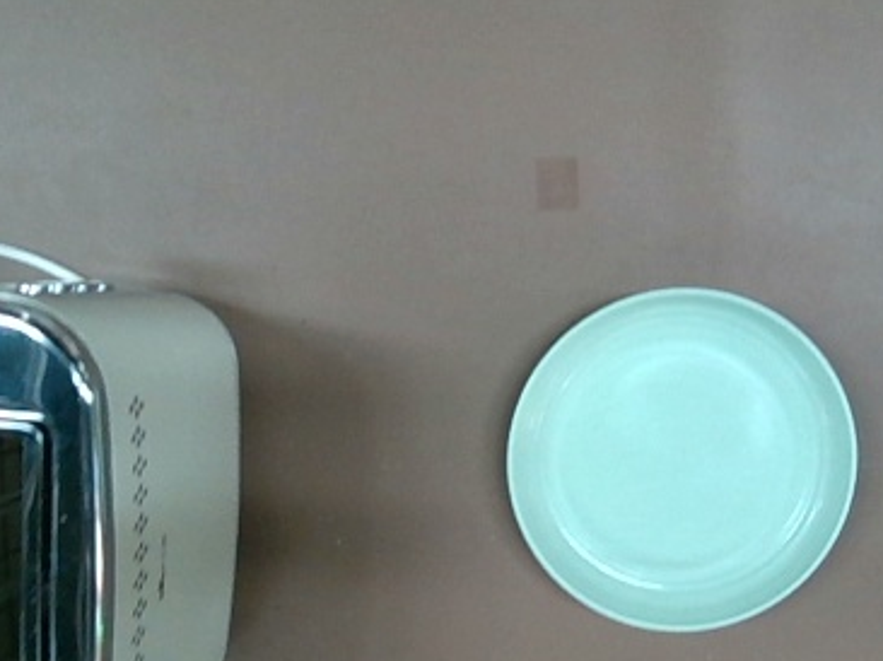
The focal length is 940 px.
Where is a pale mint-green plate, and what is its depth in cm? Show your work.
Position in the image: (683, 437)
Edge pixels: (507, 460), (855, 460)
Size in pixels = 855 - 507 = 348 px
Actual size: about 19.9 cm
Distance from the camera = focal length * actual size / size in pixels = 940 * 19.9 / 348 = 53.8 cm
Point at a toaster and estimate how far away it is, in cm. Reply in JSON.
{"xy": [56, 411], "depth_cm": 37.3}
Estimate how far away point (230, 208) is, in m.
0.545
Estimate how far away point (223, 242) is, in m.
0.547
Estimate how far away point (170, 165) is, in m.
0.543
